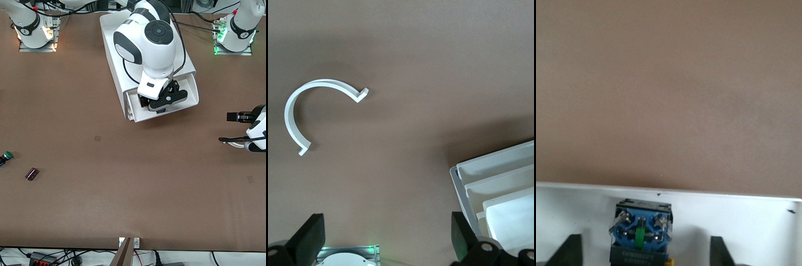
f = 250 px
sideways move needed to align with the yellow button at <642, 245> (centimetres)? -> left 0.3
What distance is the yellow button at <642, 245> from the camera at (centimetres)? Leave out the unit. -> 14.6
